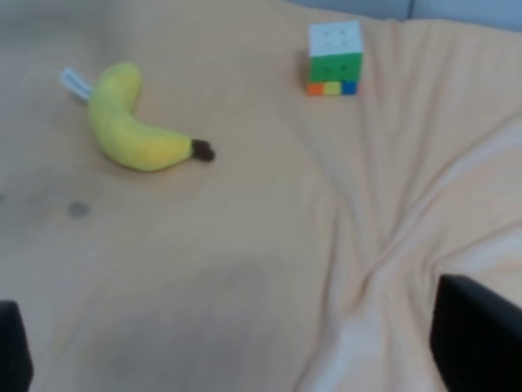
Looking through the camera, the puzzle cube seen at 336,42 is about 52.8 centimetres away.
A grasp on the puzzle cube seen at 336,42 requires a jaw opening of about 5.5 centimetres.
